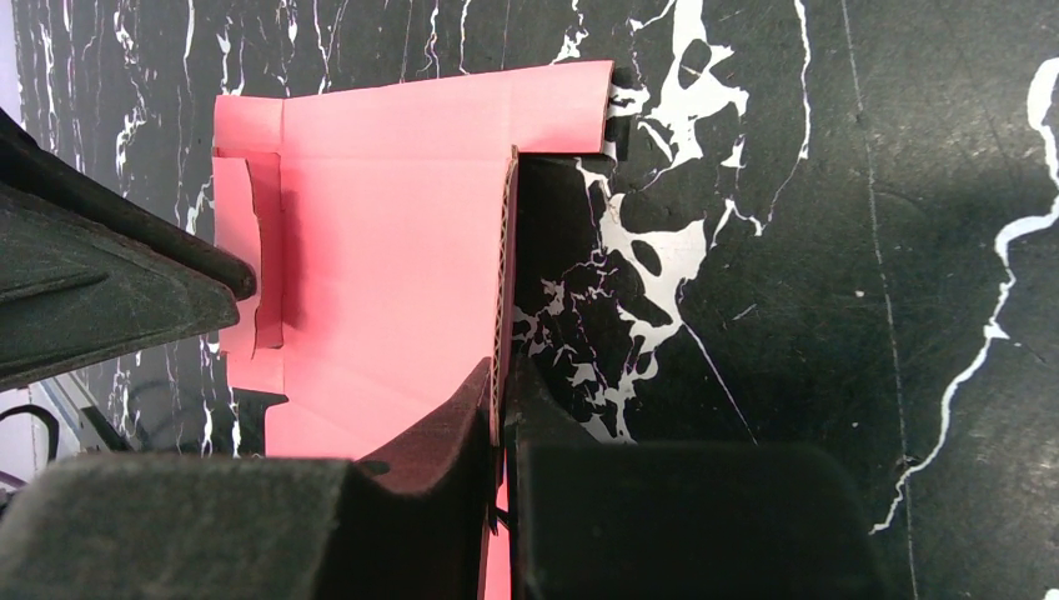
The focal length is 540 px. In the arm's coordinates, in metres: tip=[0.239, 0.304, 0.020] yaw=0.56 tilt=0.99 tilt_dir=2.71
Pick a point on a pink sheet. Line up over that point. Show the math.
Pink sheet: pixel (365, 174)
Where the gripper would land: (515, 366)
Gap right in the picture ≈ -0.062 m
Gap up in the picture ≈ 0.059 m
Picture right, in the arm's axes = (cos(yaw), sin(yaw)) = (cos(0.56), sin(0.56)) = (0.847, 0.531)
Picture up, in the arm's axes = (-sin(yaw), cos(yaw)) = (-0.531, 0.847)
Move = gap right × picture right + gap up × picture up = -0.062 × (0.847, 0.531) + 0.059 × (-0.531, 0.847) = (-0.084, 0.017) m
Goal = tip + move = (0.239, 0.304) + (-0.084, 0.017) = (0.155, 0.321) m
Distance to move = √((-0.084)² + 0.017²) = 0.086 m
Lined up before moving (within 0.02 m)? 0.086 ≥ 0.02, so no
